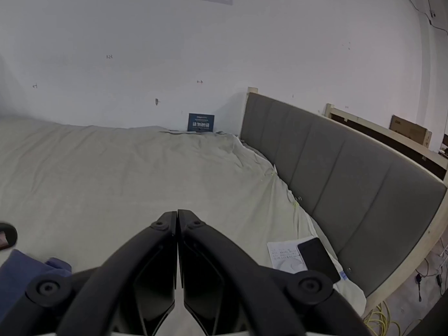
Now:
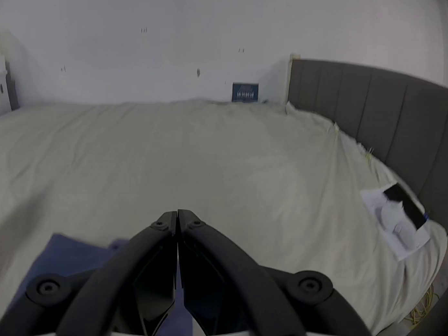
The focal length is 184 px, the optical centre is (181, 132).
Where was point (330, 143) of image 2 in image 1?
[259, 188]
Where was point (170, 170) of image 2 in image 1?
[103, 205]
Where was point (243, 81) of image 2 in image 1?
[199, 111]
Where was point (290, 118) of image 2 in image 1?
[232, 156]
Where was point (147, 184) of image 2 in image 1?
[83, 216]
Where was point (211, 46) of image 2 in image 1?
[171, 77]
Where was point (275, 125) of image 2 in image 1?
[213, 164]
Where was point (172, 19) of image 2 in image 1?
[136, 48]
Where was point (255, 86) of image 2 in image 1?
[211, 117]
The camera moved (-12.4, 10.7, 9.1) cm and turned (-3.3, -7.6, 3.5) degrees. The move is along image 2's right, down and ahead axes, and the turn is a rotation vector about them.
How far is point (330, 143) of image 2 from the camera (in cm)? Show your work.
Match in image 1: (259, 188)
Lens distortion: too large to triangulate
Depth ≈ 47.4 cm
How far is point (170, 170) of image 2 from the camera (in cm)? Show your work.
Match in image 1: (103, 205)
Lens distortion: too large to triangulate
Depth ≈ 42.8 cm
